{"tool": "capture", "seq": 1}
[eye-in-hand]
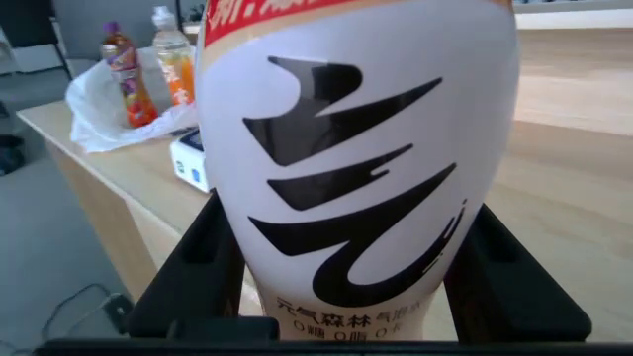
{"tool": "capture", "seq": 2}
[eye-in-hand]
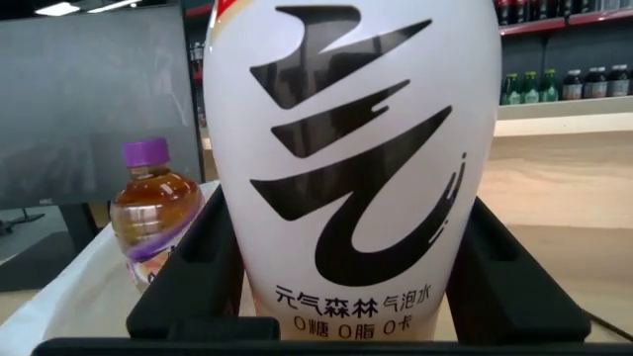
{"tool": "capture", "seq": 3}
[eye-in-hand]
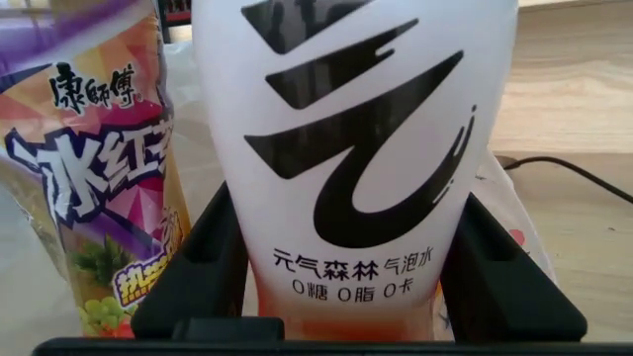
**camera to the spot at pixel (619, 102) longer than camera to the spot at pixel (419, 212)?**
yes

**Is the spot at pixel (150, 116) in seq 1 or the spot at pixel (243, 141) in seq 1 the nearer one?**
the spot at pixel (243, 141) in seq 1

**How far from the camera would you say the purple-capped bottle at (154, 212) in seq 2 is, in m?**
0.218m

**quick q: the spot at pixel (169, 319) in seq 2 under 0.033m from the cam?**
no

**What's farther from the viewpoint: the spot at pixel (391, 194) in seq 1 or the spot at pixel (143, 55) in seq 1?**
the spot at pixel (143, 55) in seq 1

